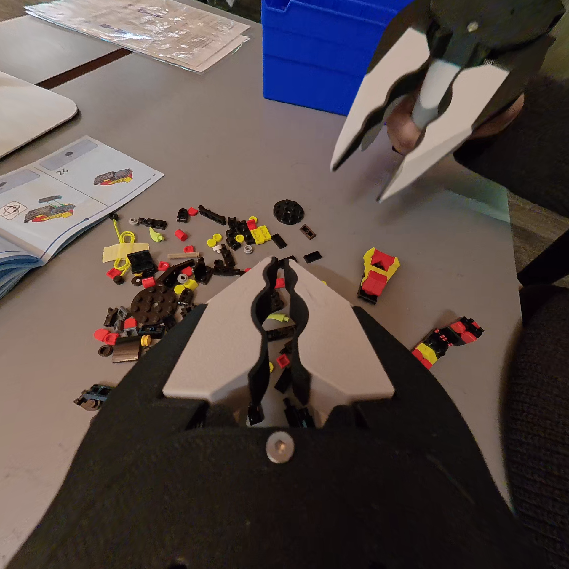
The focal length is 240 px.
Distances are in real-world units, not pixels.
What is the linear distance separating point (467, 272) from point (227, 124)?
1.097 feet

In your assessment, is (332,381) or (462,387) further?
(462,387)

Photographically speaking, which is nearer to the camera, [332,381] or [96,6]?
[332,381]

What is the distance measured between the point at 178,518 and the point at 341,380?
1.79 inches

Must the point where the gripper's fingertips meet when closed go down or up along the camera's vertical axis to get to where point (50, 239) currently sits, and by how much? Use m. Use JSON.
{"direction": "up", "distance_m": 0.022}

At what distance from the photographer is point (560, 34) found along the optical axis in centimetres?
249.9

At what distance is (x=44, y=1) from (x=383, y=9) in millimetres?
610

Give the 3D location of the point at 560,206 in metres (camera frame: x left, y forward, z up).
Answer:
(-0.294, 0.255, 0.084)

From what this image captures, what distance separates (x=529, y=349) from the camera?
0.198 m

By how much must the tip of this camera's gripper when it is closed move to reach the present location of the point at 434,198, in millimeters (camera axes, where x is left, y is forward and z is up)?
(-187, 146, 93)

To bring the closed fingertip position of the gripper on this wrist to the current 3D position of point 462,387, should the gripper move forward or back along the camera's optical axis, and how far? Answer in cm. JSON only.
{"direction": "forward", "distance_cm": 3.6}

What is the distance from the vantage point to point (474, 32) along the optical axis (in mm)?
149

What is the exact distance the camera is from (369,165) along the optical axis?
0.312m

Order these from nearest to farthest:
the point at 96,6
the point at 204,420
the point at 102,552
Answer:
the point at 102,552 → the point at 204,420 → the point at 96,6

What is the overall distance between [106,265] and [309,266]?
0.170 meters

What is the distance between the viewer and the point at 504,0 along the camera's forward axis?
0.483ft

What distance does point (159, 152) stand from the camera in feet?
0.870

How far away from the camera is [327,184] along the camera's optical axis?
0.925ft

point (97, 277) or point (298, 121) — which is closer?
point (97, 277)

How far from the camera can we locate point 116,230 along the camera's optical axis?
20.7 cm

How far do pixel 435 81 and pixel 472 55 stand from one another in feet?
0.075

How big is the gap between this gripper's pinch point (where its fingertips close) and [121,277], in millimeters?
132

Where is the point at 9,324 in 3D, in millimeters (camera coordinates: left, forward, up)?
(188, 163, -27)

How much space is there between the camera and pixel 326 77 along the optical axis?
31.9 centimetres

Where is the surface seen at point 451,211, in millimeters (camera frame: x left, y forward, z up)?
(-204, 292, 90)

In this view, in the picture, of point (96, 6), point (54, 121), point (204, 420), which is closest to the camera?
point (204, 420)

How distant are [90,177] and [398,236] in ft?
1.042
